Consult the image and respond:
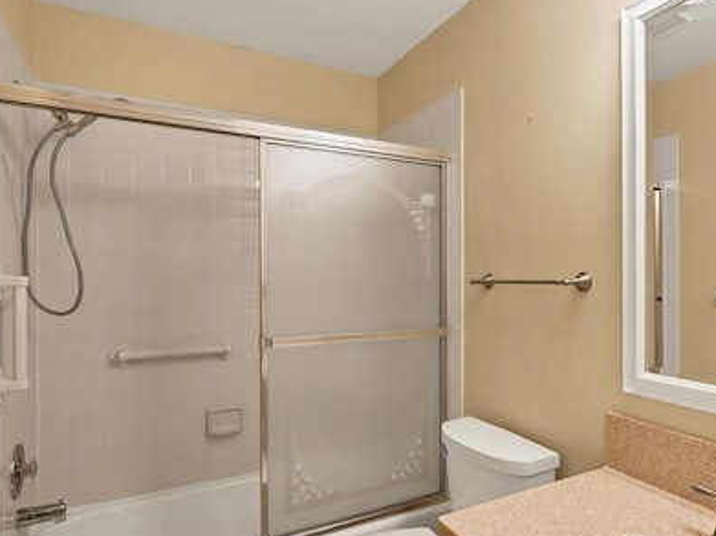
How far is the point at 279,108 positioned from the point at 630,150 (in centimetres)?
181

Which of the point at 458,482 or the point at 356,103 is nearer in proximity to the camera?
the point at 458,482

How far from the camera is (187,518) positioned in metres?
2.25

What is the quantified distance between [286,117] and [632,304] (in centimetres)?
195

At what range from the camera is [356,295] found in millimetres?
1821

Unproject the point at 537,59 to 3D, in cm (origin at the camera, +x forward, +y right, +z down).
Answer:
(149, 61, -70)

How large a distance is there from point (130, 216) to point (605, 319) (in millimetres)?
2038

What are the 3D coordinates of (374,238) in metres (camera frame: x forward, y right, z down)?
(1.86, 0.08, -0.12)

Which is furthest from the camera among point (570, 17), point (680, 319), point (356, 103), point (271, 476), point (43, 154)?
point (356, 103)

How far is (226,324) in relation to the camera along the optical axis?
2389mm

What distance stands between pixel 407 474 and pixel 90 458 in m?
1.39

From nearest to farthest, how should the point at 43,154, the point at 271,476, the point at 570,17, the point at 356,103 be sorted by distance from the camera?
the point at 570,17
the point at 271,476
the point at 43,154
the point at 356,103

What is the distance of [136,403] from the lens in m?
2.25

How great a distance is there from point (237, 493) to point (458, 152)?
193 centimetres

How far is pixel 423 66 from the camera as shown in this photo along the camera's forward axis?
220 centimetres

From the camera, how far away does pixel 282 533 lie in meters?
1.67

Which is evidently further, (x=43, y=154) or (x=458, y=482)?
(x=43, y=154)

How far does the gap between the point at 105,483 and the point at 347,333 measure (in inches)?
52.7

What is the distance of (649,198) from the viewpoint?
112 cm

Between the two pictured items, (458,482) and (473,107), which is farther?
(473,107)

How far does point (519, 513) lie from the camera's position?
928mm

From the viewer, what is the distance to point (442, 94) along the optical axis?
2.05 meters

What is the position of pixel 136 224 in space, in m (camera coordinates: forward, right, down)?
(2.27, -0.98, -0.20)
